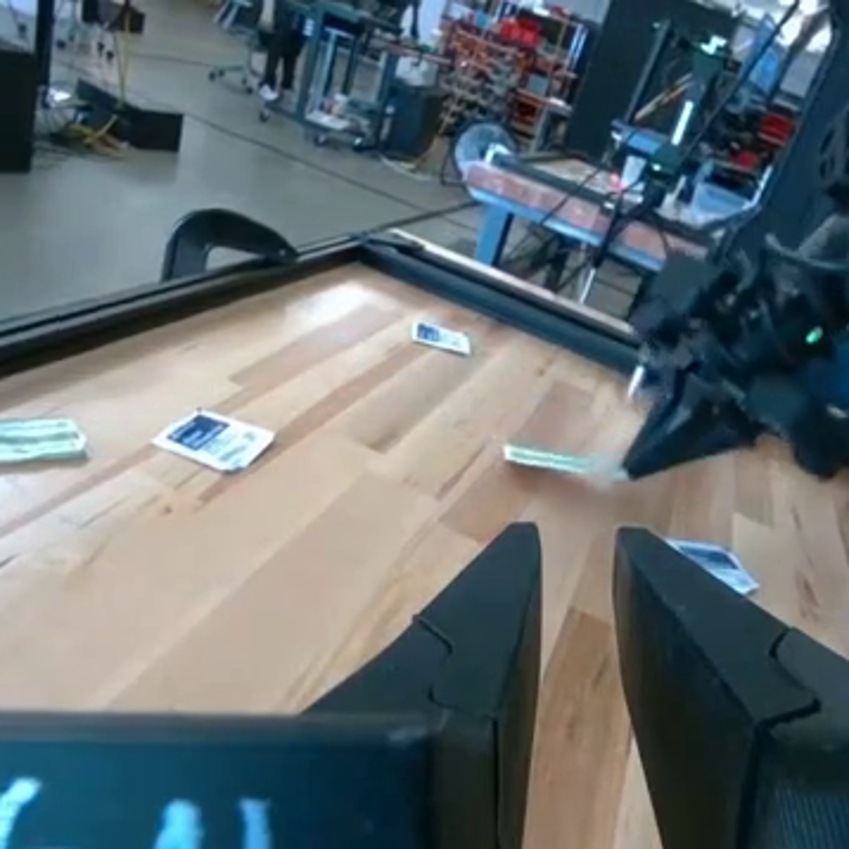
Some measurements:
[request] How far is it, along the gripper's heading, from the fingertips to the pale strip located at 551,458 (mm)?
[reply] approximately 399 mm
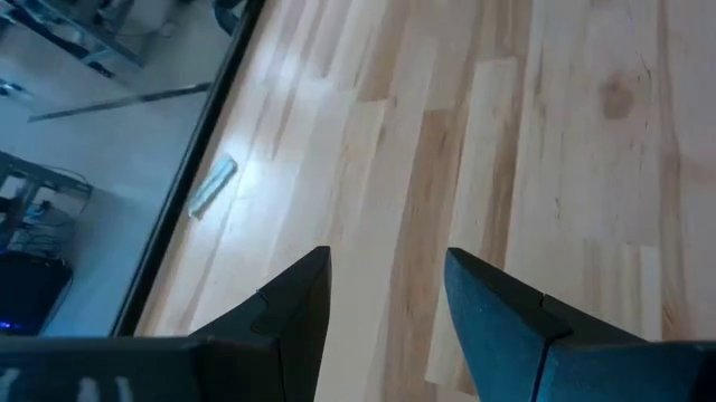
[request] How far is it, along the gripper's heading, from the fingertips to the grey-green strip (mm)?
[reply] approximately 353 mm
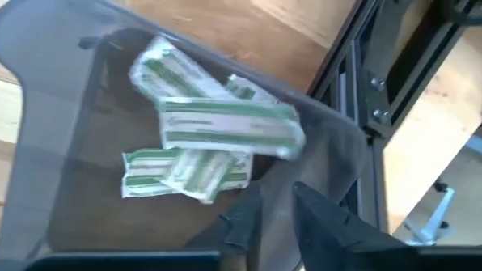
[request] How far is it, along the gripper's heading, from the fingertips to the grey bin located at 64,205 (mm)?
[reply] approximately 60 mm
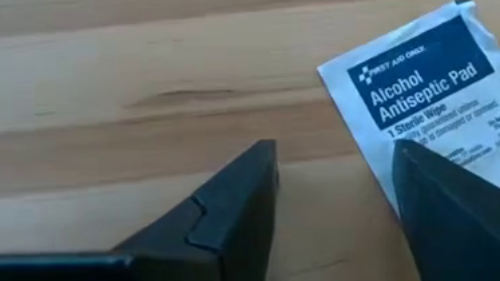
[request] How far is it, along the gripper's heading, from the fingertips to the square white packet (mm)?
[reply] approximately 11 mm
